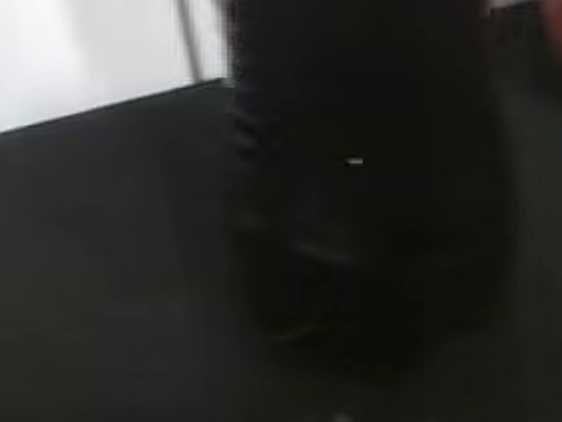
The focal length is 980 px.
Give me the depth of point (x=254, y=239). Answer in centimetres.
It's 18.4 centimetres away.

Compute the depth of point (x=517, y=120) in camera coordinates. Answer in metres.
Somewhere near 0.265 metres.

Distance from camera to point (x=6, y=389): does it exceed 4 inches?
yes

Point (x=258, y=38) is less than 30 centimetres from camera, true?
yes

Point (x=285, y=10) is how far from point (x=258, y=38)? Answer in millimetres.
Approximately 9 millimetres.

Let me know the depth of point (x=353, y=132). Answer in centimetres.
Maybe 15.8 centimetres.

